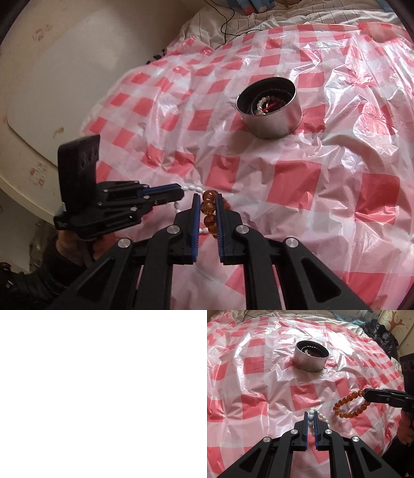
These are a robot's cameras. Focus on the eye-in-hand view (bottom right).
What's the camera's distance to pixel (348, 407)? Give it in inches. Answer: 8.1
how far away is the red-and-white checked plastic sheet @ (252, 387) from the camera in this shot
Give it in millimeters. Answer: 160
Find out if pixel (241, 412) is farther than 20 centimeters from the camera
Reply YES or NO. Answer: NO
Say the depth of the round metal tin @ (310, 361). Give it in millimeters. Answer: 207
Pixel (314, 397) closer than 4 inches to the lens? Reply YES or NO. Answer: NO
